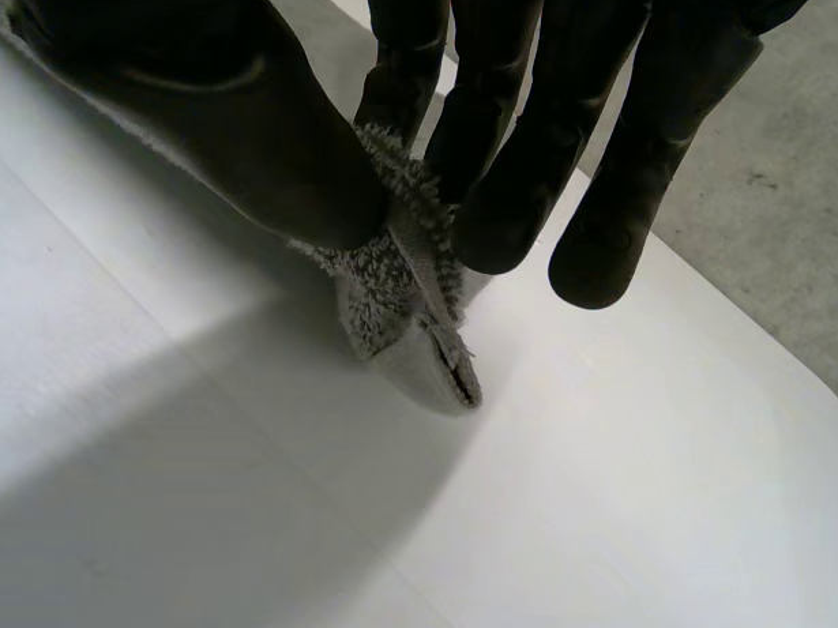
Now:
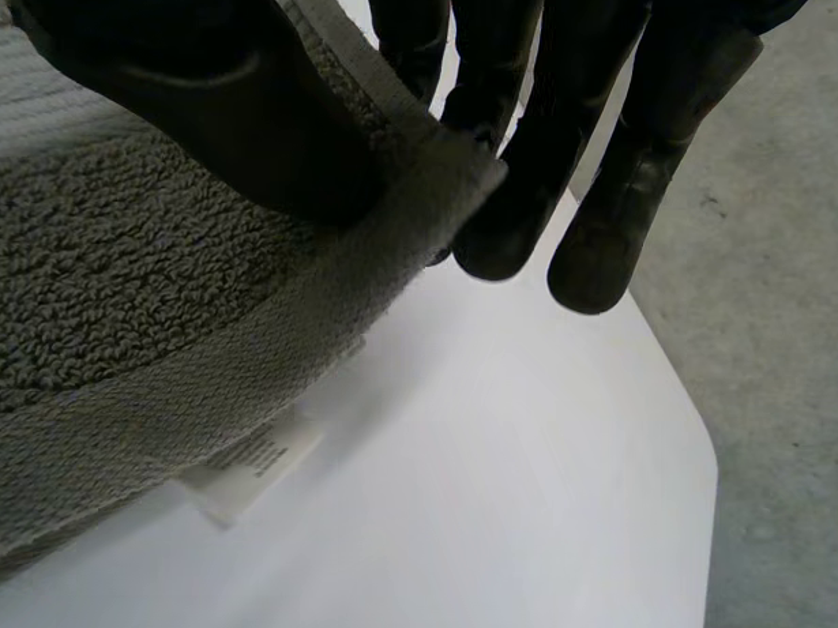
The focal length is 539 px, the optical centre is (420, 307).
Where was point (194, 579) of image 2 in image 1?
[538, 572]
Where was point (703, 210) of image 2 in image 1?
[752, 187]
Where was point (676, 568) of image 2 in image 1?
out of view
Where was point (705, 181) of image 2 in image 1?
[745, 162]
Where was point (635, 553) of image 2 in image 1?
[826, 506]
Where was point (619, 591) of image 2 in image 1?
[830, 542]
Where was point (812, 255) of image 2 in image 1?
out of view
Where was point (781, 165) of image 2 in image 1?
[812, 127]
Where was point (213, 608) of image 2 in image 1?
[560, 592]
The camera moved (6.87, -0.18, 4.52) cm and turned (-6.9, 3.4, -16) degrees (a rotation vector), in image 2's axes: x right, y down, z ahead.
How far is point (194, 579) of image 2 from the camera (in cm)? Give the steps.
Same point in image 1: (538, 572)
Lens distortion: small
With the camera's turn undone = (538, 572) rotated by (6.9, -3.4, 16) degrees = (436, 511)
Disparity in x = 436 − 194 = 242 px
Pixels from centre = 436 − 420 = 16 px
Depth = (focal length × move right − pixels from centre × move ahead) ÷ disparity = (539 × 6.87 − 16 × 4.52) ÷ 242 = (3702.93 − 72.32) ÷ 242 = 3630.61 ÷ 242 = 15.0 cm
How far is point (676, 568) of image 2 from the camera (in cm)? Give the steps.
Same point in image 1: out of view, so can't triangulate
Depth ≈ 37.1 cm
